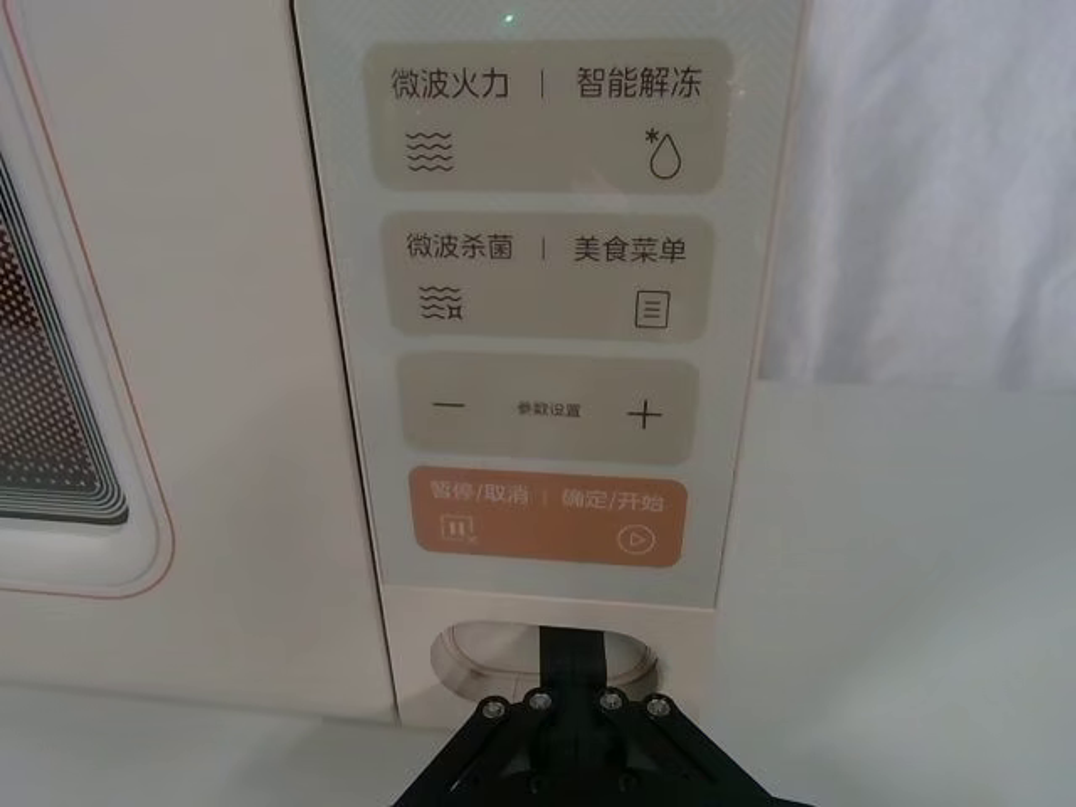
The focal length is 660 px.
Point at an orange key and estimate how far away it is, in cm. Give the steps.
Location: (548, 516)
Opposite edges: (410, 507), (684, 525)
Apparent span = sqrt((684 - 410)^2 + (525 - 507)^2) = 275 px
Physical span ≈ 5.9 cm
Distance from the camera = focal length * physical span / apparent span = 660 * 5.9 / 275 = 14.2 cm
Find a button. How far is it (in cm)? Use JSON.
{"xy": [490, 653], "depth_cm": 16.5}
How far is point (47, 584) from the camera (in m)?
0.174
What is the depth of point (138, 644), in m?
0.182
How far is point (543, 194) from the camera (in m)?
0.111
